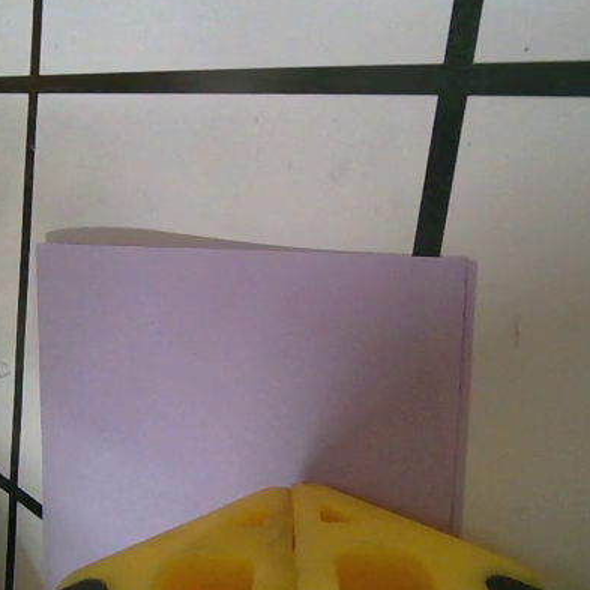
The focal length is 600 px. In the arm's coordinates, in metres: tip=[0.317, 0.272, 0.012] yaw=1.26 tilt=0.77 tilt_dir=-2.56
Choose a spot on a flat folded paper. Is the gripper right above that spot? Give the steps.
Flat folded paper: pixel (251, 368)
Where the gripper would land: (300, 514)
Gap right in the image ≈ -0.008 m
Gap up in the image ≈ 0.023 m
Image right, in the arm's axes = (cos(yaw), sin(yaw)) = (cos(1.26), sin(1.26)) = (0.306, 0.952)
Image up, in the arm's axes = (-sin(yaw), cos(yaw)) = (-0.952, 0.306)
Move = gap right × image right + gap up × image up = -0.008 × (0.306, 0.952) + 0.023 × (-0.952, 0.306) = (-0.024, -0.001) m
Goal = tip + move = (0.317, 0.272) + (-0.024, -0.001) = (0.293, 0.271) m
Length of the move = √((-0.024)² + (-0.001)²) = 0.024 m
Lined up (within 0.02 m)? 0.024 ≥ 0.02, so no
